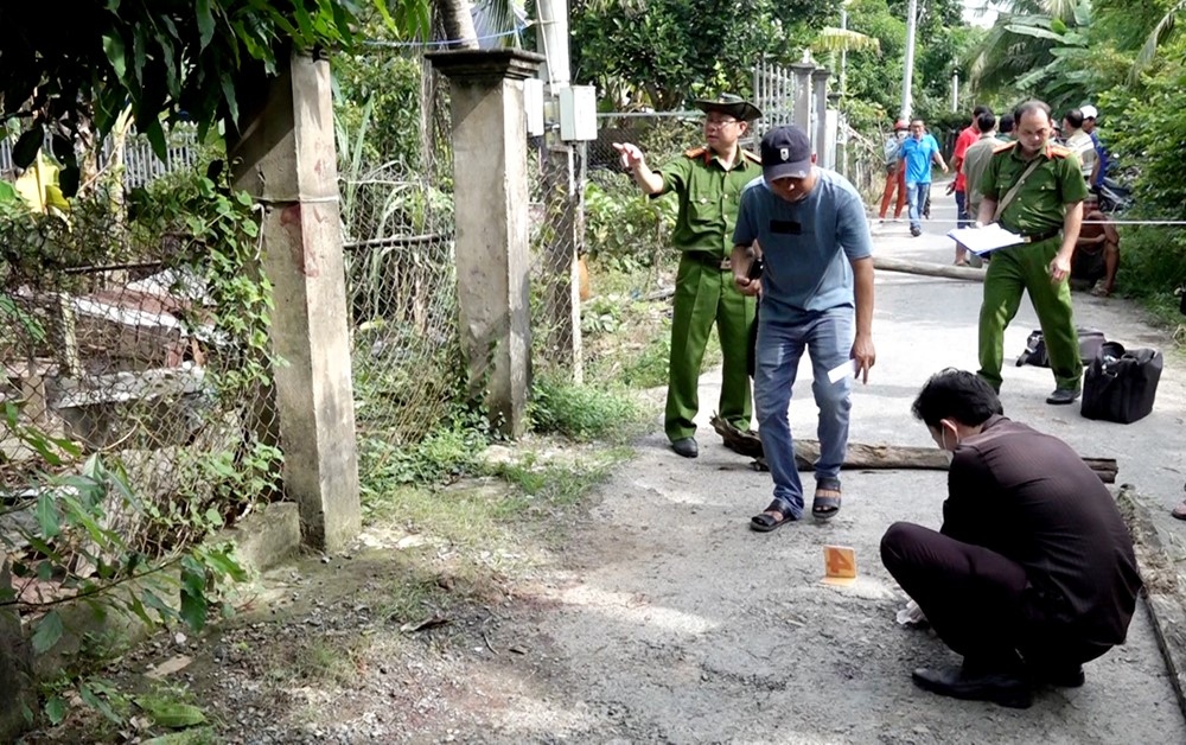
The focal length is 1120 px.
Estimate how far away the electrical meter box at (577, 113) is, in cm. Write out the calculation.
Edges: (576, 85), (579, 141)
Actual size parallel to the image plane ≈ 35.5 cm
Size in pixels = √((579 − 576)² + (141 − 85)²) = 56 px
Depth = focal length × actual size ÷ size in pixels = 1120 × 35.5 ÷ 56 = 710.0 cm
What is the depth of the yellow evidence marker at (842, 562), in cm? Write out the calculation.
Edges: (840, 546), (840, 584)
Actual size parallel to the image plane ≈ 15.3 cm
Size in pixels = 584 − 546 = 38 px
Depth = focal length × actual size ÷ size in pixels = 1120 × 15.3 ÷ 38 = 450.9 cm
